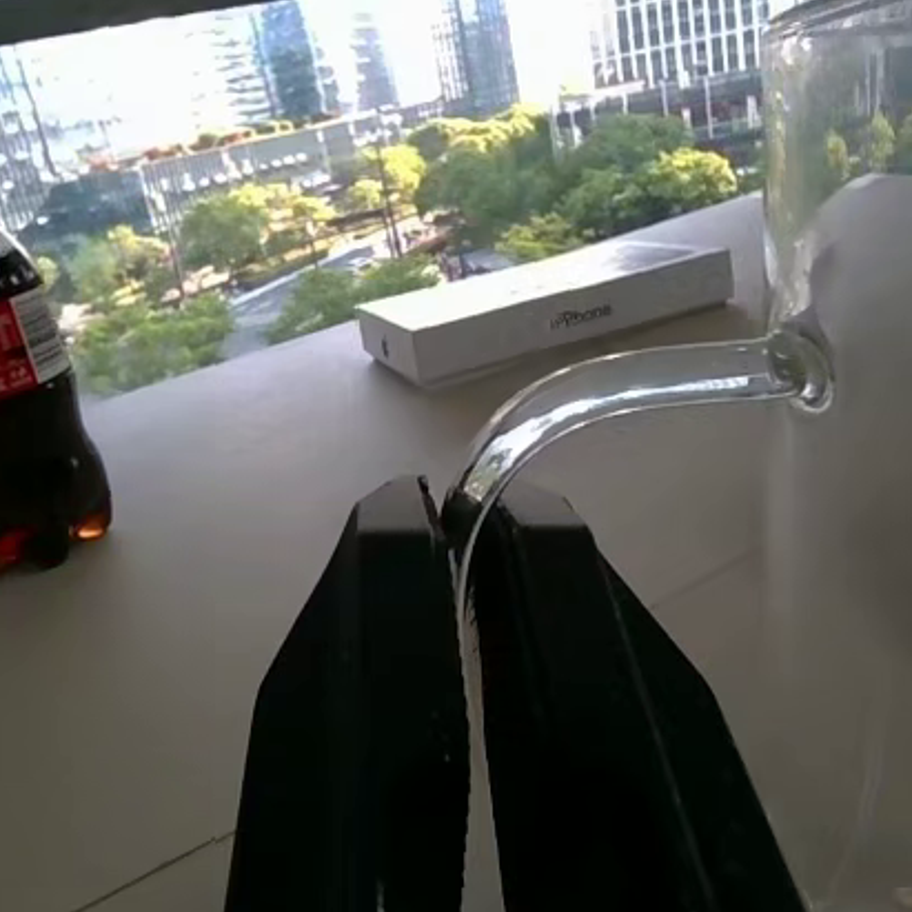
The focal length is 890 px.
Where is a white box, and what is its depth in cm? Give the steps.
Location: (438, 336)
Edges: (370, 352), (729, 260)
Apparent size = sqrt((729 - 370)^2 + (352 - 260)^2) = 371 px
True size: about 19.5 cm
Distance from the camera = focal length * true size / apparent size = 890 * 19.5 / 371 = 46.8 cm
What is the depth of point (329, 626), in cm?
7.0
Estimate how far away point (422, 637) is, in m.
0.07
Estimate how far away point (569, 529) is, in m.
0.08
